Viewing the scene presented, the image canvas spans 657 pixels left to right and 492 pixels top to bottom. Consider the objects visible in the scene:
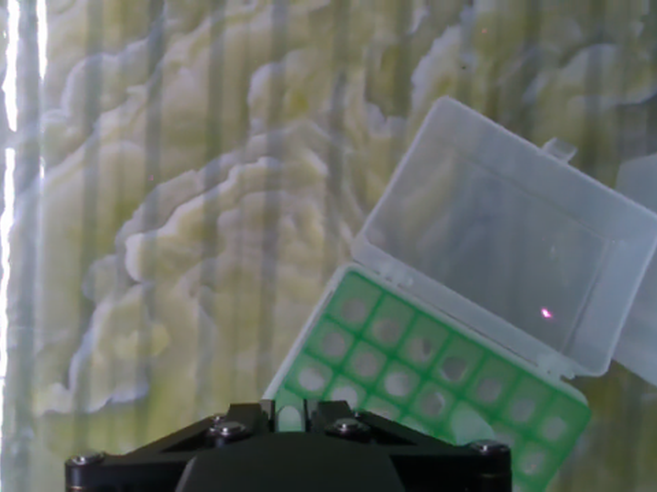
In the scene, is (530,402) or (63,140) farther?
(63,140)

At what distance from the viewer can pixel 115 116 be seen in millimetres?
393

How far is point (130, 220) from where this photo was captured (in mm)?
397

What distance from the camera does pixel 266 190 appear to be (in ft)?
1.30

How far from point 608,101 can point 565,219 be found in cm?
7.7

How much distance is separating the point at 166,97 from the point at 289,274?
13.8 centimetres

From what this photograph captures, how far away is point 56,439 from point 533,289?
0.33 m

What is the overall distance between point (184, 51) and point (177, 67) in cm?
1.1

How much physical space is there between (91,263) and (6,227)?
0.198ft

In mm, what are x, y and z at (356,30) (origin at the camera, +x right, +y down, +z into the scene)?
(18, -136, 390)

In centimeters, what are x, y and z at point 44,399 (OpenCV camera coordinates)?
(-18.8, 10.2, 40.4)

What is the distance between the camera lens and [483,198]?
1.296 ft

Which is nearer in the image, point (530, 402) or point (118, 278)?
point (530, 402)

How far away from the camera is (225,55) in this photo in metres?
0.39

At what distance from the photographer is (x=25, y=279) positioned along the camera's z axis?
0.40 meters

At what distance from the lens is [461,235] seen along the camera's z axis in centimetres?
39.5

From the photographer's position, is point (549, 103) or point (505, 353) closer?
point (505, 353)

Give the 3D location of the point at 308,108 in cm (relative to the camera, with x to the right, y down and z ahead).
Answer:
(-1.3, -8.8, 39.3)

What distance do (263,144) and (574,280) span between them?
0.21 m

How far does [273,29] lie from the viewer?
0.39 meters

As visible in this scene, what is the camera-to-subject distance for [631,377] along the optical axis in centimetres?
40.4
